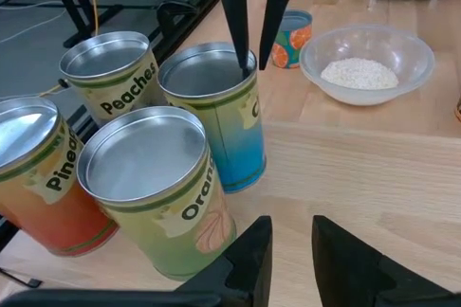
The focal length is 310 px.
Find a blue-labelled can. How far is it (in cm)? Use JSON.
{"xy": [226, 123], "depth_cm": 20.4}
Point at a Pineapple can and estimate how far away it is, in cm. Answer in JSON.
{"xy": [12, 180], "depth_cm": 16.9}
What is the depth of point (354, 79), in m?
0.396
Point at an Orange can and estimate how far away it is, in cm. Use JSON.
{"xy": [160, 193], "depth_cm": 14.0}
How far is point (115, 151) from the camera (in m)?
0.166
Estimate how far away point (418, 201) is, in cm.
23.8
